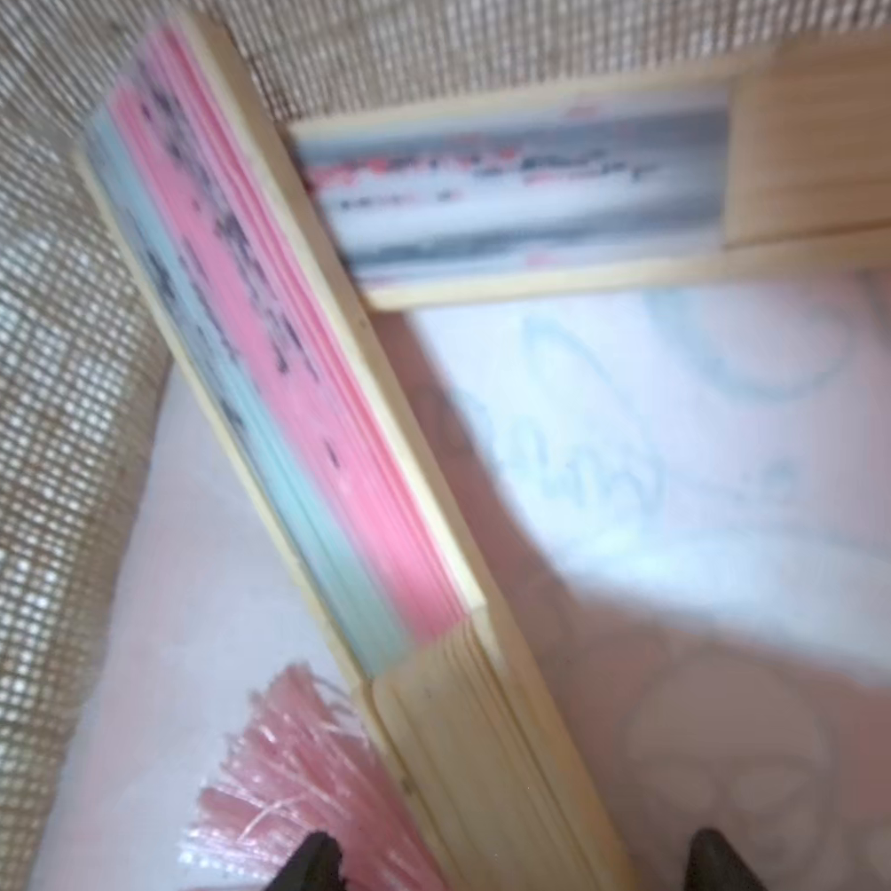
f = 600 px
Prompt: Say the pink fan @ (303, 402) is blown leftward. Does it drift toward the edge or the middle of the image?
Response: The edge.

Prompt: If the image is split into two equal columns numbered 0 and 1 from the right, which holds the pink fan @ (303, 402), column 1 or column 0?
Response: Column 1.

